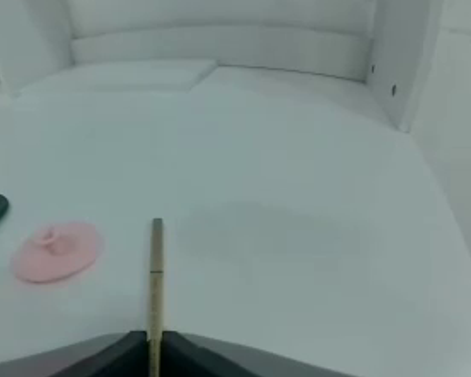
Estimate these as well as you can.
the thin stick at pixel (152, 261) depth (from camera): 136mm
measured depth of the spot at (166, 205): 175mm
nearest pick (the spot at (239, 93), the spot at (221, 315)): the spot at (221, 315)
